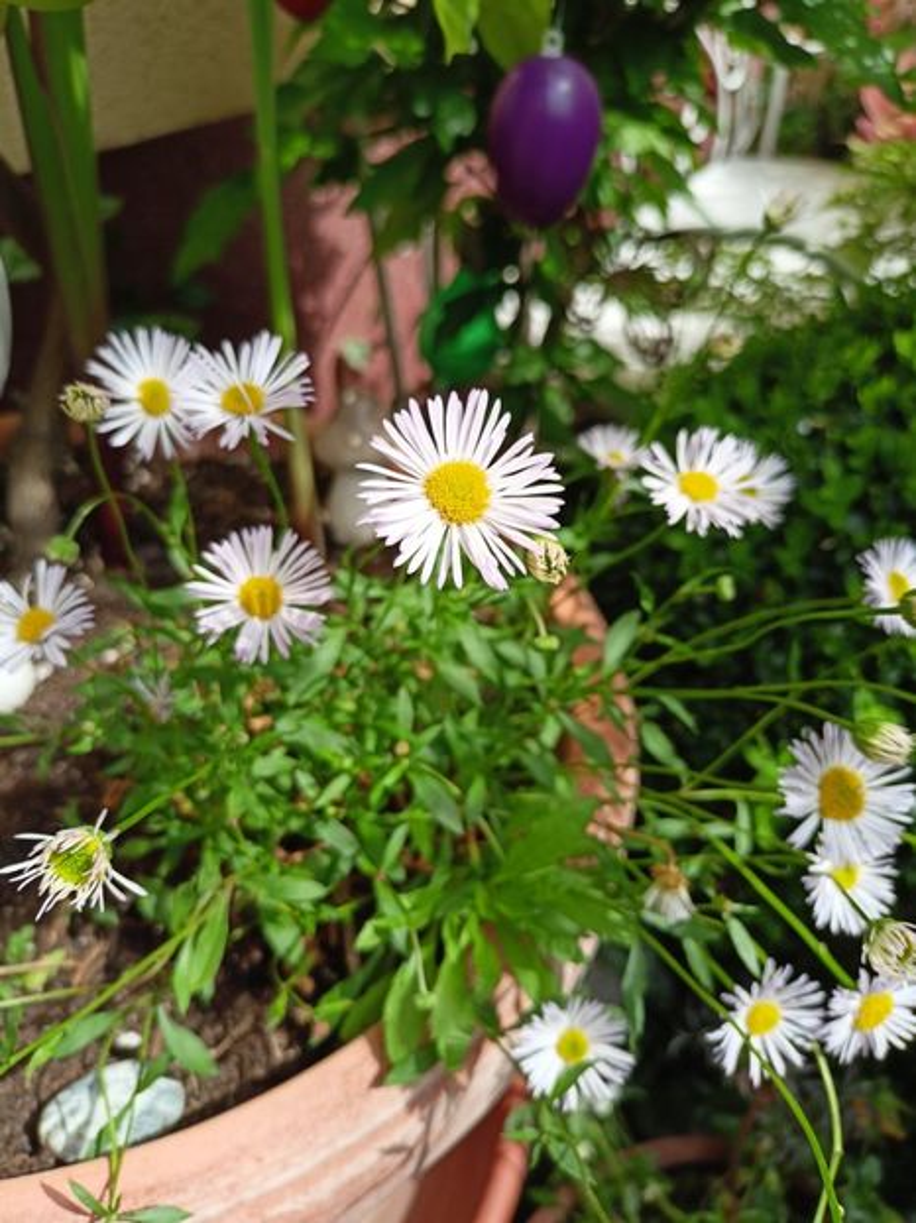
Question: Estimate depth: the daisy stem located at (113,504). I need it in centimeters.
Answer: ~37.3 centimeters.

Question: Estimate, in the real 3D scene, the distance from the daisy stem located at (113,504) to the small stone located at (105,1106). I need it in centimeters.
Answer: ~11.3 centimeters.

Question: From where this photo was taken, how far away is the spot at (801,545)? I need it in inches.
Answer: ~16.9 inches.

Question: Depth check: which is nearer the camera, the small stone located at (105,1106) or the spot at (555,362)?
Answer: The small stone located at (105,1106).

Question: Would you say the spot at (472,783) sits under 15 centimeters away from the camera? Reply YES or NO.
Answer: NO.

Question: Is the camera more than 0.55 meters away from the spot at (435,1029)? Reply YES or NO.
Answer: NO.

